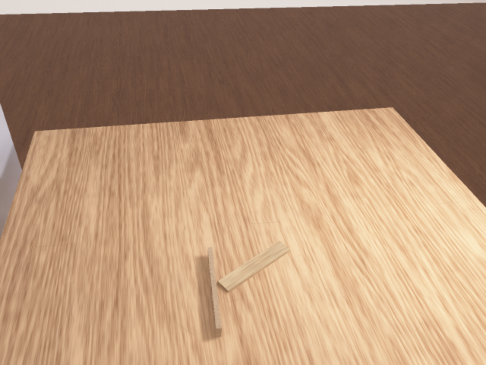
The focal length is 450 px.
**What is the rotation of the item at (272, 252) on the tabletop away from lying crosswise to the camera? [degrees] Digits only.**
42

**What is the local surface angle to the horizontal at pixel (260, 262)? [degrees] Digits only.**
1

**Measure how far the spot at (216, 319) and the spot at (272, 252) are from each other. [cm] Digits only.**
18

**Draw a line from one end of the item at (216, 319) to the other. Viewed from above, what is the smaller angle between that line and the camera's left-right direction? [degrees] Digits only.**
82

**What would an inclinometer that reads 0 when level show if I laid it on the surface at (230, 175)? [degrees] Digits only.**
0

